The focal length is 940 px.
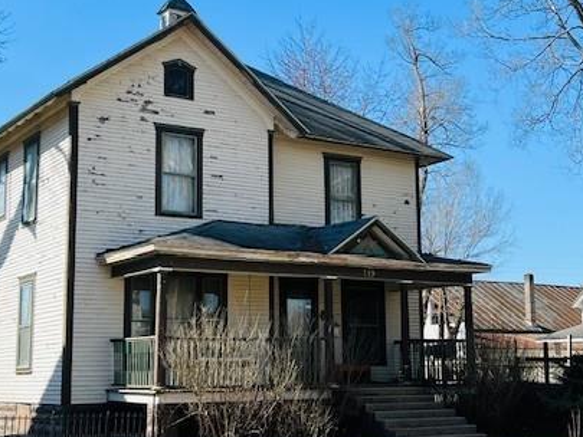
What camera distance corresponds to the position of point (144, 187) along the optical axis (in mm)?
20390

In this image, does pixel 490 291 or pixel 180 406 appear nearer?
pixel 180 406

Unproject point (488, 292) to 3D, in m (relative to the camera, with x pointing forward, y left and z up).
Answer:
(51.50, -10.85, -4.08)

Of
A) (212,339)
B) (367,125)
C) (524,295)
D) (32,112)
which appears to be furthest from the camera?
(524,295)

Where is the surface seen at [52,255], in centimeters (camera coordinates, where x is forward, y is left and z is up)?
(2008, 507, -78)

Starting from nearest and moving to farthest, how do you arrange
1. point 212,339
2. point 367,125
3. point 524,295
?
1. point 212,339
2. point 367,125
3. point 524,295

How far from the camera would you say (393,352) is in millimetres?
23270

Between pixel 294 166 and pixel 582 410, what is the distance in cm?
878

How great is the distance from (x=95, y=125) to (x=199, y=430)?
22.6 feet

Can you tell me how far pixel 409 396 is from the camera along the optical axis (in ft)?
65.2

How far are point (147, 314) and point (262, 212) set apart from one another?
12.3 feet

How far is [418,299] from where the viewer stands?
24522 millimetres

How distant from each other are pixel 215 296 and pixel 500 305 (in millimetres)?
32161

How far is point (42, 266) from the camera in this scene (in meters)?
20.6

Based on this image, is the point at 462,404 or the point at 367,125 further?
the point at 367,125

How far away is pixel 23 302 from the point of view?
21583 mm

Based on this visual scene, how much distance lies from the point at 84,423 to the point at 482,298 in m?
34.5

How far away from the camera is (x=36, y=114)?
21090 mm

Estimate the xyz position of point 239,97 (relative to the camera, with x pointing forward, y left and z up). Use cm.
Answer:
(2189, 121, 284)

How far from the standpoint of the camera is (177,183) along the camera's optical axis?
20.9 metres

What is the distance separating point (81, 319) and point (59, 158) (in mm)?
3522

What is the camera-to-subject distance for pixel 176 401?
56.2 feet
